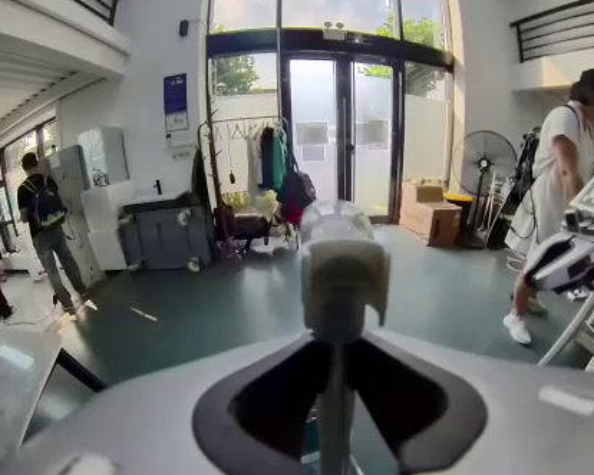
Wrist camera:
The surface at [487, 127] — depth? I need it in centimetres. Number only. 217.1
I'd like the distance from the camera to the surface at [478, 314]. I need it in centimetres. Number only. 118.8
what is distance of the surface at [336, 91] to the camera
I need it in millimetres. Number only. 2371
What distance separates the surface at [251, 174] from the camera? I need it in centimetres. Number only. 218.9
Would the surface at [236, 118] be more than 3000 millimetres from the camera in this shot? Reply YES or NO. NO
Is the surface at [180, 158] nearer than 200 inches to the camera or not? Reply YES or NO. YES
